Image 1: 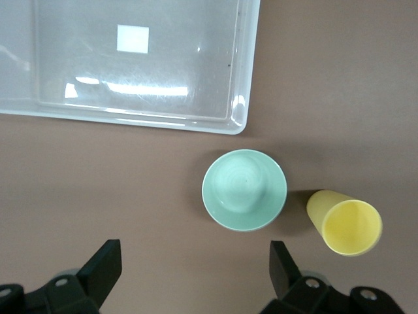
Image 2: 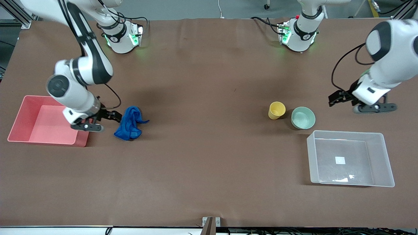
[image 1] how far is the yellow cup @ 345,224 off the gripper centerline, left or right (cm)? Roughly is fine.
right: 20 centimetres
